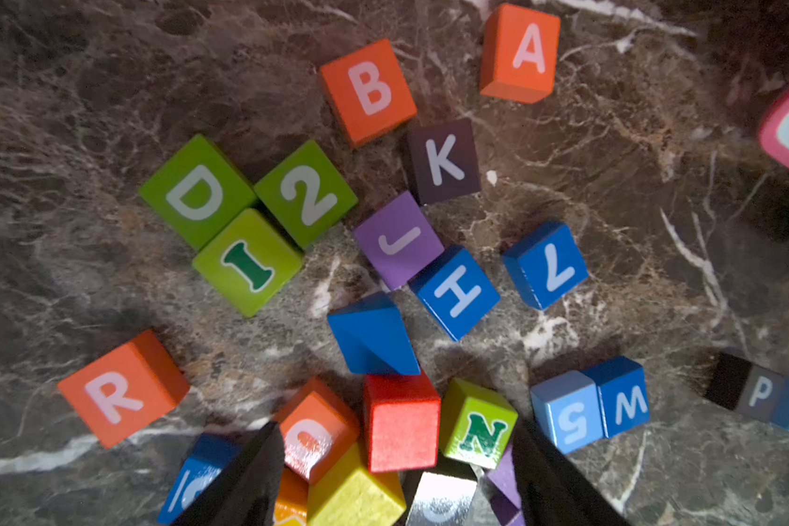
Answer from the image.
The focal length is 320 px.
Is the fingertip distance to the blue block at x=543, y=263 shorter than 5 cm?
No.
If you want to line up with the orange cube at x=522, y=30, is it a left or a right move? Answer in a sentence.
For alignment with the orange cube at x=522, y=30, the direction of travel is right.
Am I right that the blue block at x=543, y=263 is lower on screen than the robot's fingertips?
No.
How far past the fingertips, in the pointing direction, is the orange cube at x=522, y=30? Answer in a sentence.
Counting only the direction the gripper points, the orange cube at x=522, y=30 is ahead of the jaw tips by 100 mm.
